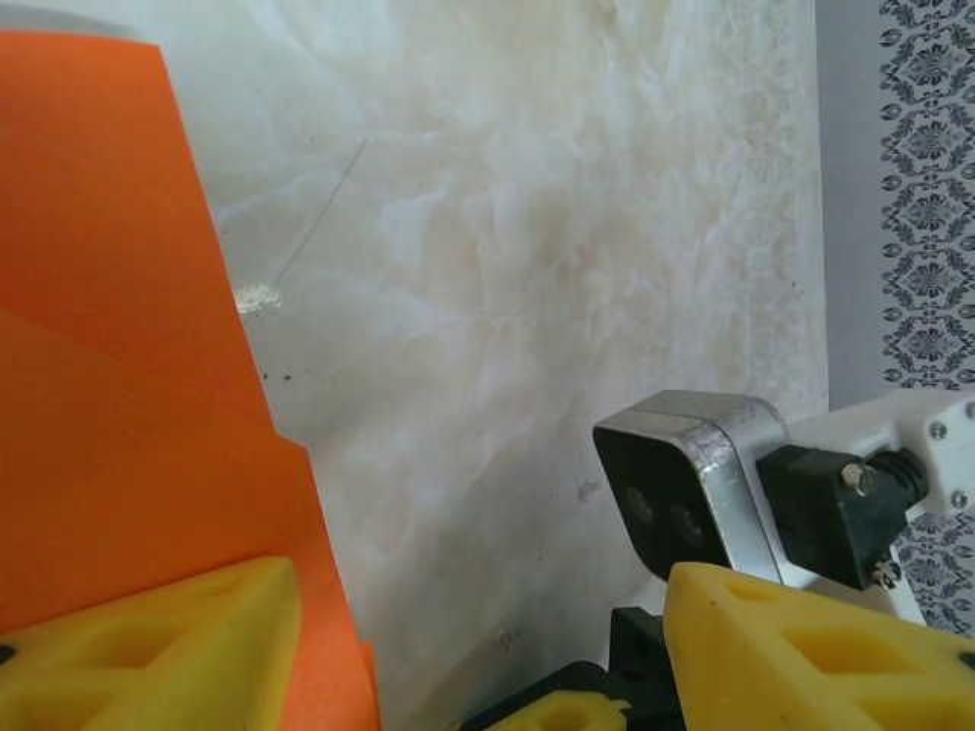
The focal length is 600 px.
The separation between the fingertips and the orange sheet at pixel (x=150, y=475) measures 5.1 centimeters.
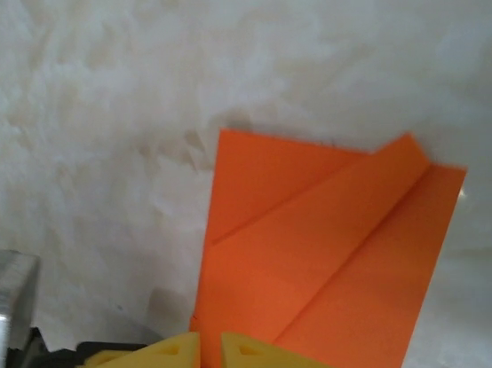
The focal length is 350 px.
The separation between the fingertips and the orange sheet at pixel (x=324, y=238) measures 6.4 centimeters.
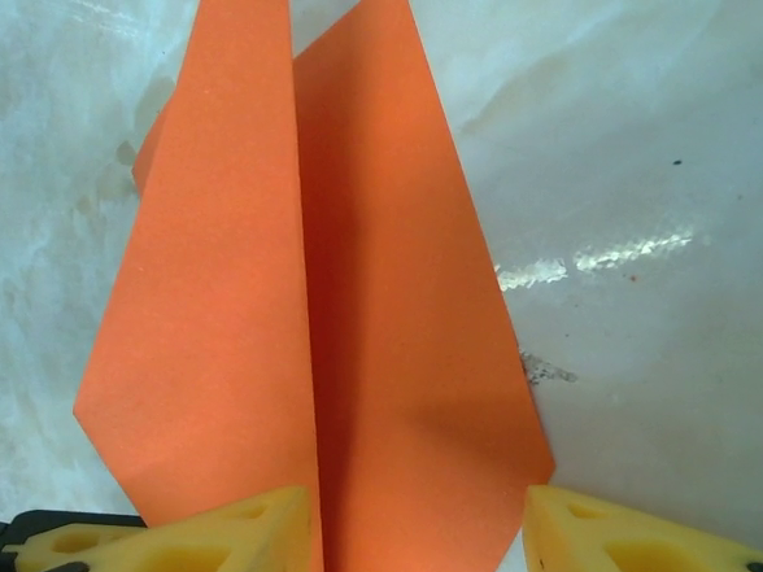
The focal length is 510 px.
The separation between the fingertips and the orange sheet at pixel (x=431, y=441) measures 1.6 centimeters.
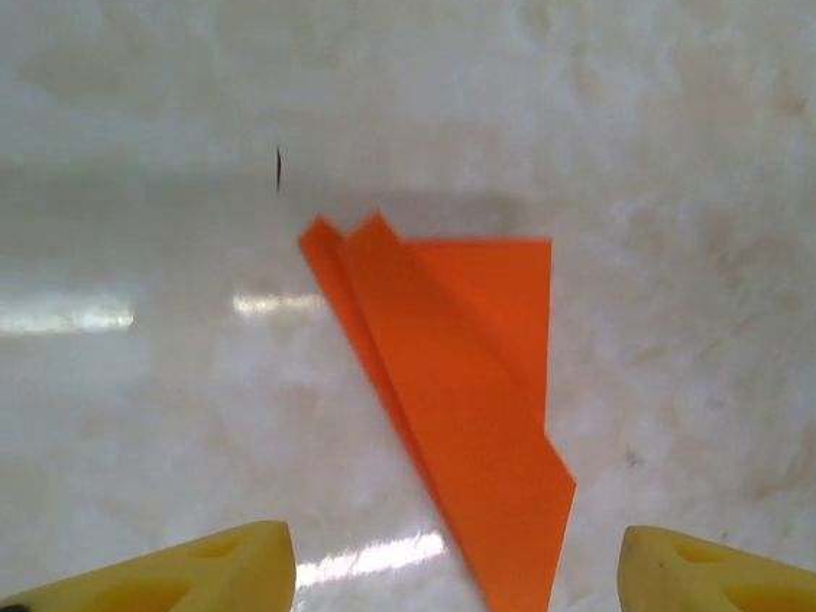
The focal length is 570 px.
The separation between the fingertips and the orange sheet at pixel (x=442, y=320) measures 12.0 centimeters.
